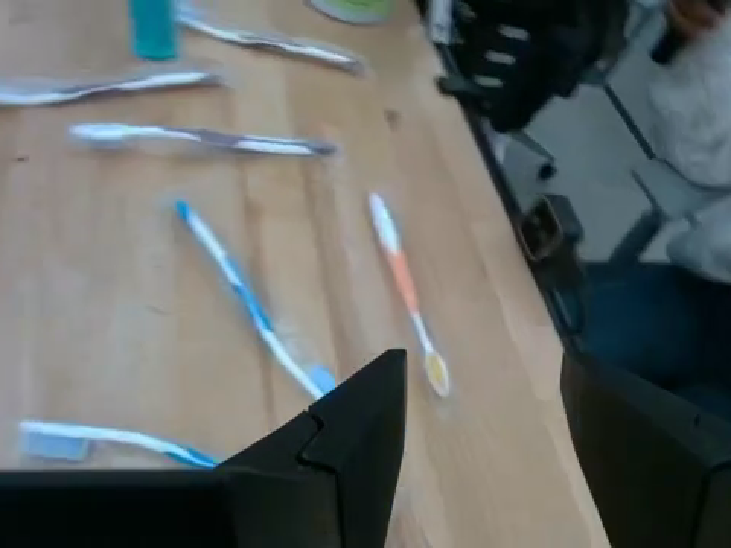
**Question:** Give the two-axis move, ignoring depth, that centers the gripper on the small blue bottle.
**Answer:** Move 237 millimeters to the left and 113 millimeters up.

**Question:** How far forward, along the gripper's axis, is the small blue bottle from the tips of the jaws?
**Answer:** Something like 337 millimeters.

